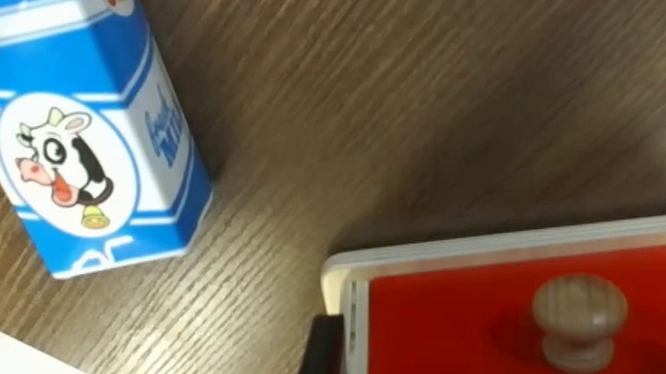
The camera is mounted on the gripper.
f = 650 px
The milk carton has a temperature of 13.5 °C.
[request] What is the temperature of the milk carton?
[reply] The milk carton's temperature is 13.5 °C.
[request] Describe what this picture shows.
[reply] A blue and white milk carton with a cartoon cow lies on a brown wood-grain surface, near a pale-edged red panel with a wooden knob.
[request] How wide should I open the fingers to get around the round wooden knob at (x=579, y=306) (mm)? Just the number.
[reply] 22
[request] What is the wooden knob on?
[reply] The wooden knob is on the red panel.
[request] I want to know how far the round wooden knob at (x=579, y=306) is from the camera. Give it in mm. Just the number.
[reply] 162
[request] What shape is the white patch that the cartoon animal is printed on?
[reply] The white patch is an oval.
